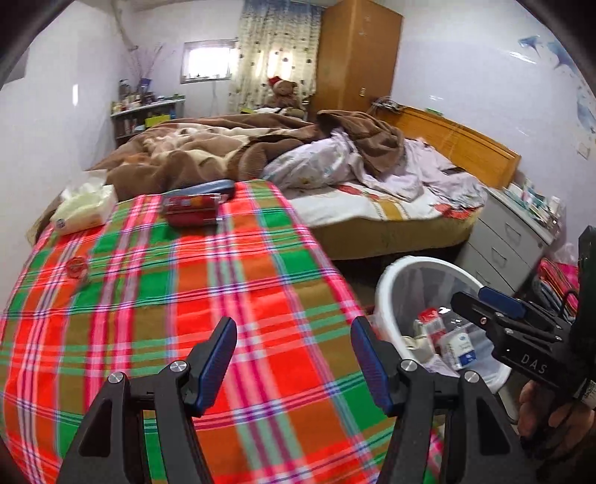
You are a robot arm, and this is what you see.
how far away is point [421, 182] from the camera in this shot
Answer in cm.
That's 89.5 centimeters.
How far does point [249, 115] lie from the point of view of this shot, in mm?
Around 1325 millimeters.
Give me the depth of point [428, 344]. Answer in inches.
9.2 inches.
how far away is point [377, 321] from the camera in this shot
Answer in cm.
24.5 centimeters from the camera.
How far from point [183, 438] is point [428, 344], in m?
About 0.277 meters, straight-line.
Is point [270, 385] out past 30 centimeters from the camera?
No
